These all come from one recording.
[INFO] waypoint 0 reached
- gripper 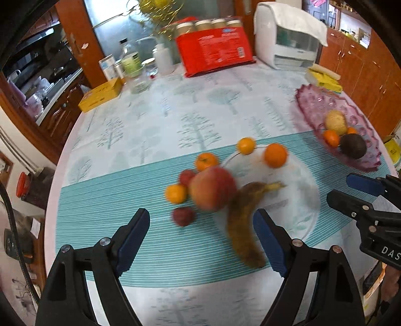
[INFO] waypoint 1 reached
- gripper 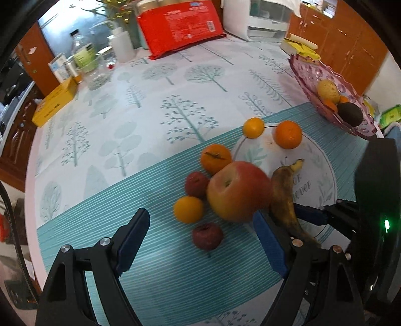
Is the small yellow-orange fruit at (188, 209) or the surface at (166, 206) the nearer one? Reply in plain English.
For the small yellow-orange fruit at (188, 209) versus the surface at (166, 206), closer to the camera is the small yellow-orange fruit at (188, 209).
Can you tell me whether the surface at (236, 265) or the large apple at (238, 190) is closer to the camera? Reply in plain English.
Between the surface at (236, 265) and the large apple at (238, 190), the one that comes first in depth is the large apple at (238, 190).
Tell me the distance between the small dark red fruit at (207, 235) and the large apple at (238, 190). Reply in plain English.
The direct distance between the small dark red fruit at (207, 235) and the large apple at (238, 190) works out to 5.8 cm.
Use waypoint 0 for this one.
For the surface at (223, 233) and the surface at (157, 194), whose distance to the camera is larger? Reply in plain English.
For the surface at (223, 233) versus the surface at (157, 194), the deeper object is the surface at (157, 194).
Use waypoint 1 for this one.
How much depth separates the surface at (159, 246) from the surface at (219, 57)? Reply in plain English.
The range offset of the surface at (219, 57) beyond the surface at (159, 246) is 16.2 cm.
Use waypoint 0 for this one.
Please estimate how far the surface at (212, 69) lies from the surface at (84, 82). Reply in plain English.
The surface at (84, 82) lies at a distance from the surface at (212, 69) of about 173.1 cm.
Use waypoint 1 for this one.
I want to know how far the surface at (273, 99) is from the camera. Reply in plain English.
Along the camera's viewing axis, the surface at (273, 99) is 26.3 cm out.
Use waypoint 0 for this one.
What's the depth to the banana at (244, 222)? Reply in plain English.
The distance from the camera to the banana at (244, 222) is 19.3 cm.
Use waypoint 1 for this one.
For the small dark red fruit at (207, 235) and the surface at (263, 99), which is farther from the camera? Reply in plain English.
Between the small dark red fruit at (207, 235) and the surface at (263, 99), the one lying at greater depth is the surface at (263, 99).
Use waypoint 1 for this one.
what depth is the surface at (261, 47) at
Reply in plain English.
The surface at (261, 47) is at a depth of 37.5 cm.
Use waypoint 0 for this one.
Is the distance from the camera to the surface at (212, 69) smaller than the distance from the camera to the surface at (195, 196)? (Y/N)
N.
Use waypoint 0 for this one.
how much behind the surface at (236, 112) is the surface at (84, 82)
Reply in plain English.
Relative to the camera, the surface at (84, 82) is deeper than the surface at (236, 112) by 86.7 cm.
